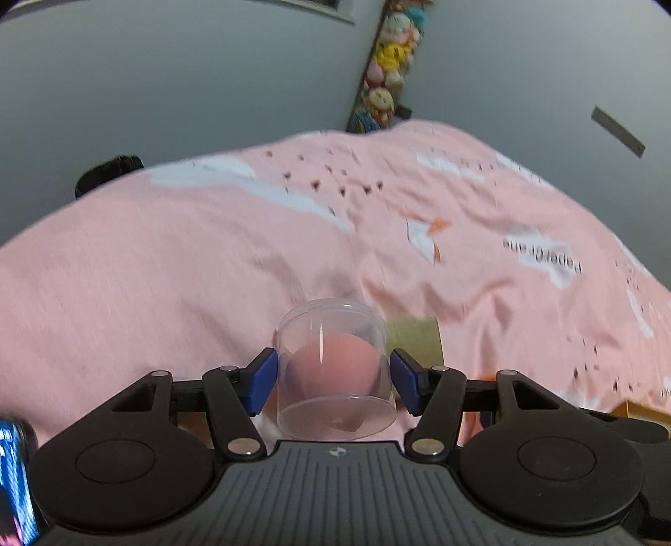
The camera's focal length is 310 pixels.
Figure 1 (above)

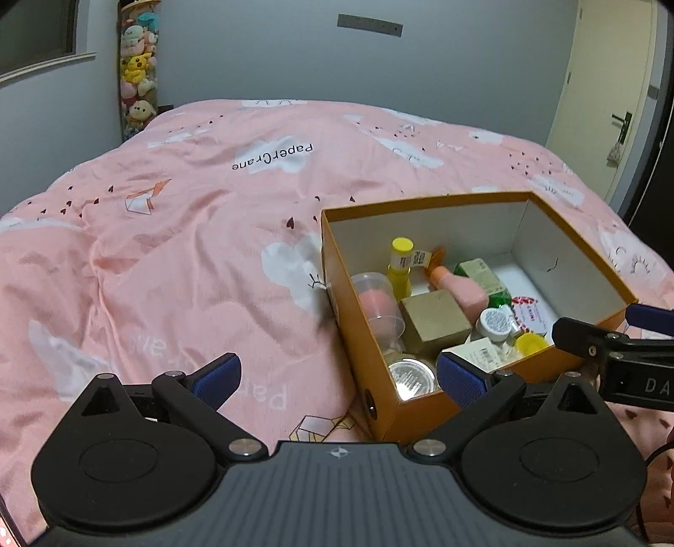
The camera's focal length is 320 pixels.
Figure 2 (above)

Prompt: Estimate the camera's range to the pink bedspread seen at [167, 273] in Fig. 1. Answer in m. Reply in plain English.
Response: Seen from the camera, the pink bedspread seen at [167, 273] in Fig. 1 lies at a depth of 0.134 m.

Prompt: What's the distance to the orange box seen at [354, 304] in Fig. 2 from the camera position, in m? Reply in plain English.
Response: The distance from the camera to the orange box seen at [354, 304] in Fig. 2 is 0.235 m.

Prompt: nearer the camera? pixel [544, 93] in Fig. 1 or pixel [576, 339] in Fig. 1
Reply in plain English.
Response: In the comparison between pixel [544, 93] in Fig. 1 and pixel [576, 339] in Fig. 1, the closer to the camera is pixel [576, 339] in Fig. 1.

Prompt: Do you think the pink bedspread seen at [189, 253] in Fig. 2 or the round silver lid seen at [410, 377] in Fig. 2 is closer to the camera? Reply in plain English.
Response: Of the pink bedspread seen at [189, 253] in Fig. 2 and the round silver lid seen at [410, 377] in Fig. 2, nearest the camera position is the round silver lid.

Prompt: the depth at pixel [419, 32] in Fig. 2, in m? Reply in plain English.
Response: The estimated depth of pixel [419, 32] in Fig. 2 from the camera is 1.542 m.

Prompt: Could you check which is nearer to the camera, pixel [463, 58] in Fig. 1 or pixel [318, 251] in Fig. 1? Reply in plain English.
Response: Depth-wise, of pixel [463, 58] in Fig. 1 and pixel [318, 251] in Fig. 1, the nearer is pixel [318, 251] in Fig. 1.

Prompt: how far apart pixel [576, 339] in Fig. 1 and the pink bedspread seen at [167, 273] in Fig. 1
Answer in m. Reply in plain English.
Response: The estimated distance from the pink bedspread seen at [167, 273] in Fig. 1 to pixel [576, 339] in Fig. 1 is 0.475 m.

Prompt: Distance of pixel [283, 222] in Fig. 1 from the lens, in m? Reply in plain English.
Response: The estimated depth of pixel [283, 222] in Fig. 1 from the camera is 0.217 m.

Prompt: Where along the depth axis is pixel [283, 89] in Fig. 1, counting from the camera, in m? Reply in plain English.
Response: The estimated depth of pixel [283, 89] in Fig. 1 from the camera is 1.309 m.

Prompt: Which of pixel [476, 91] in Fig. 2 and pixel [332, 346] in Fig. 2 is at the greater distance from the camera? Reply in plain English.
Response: Between pixel [476, 91] in Fig. 2 and pixel [332, 346] in Fig. 2, the one lying at greater depth is pixel [476, 91] in Fig. 2.

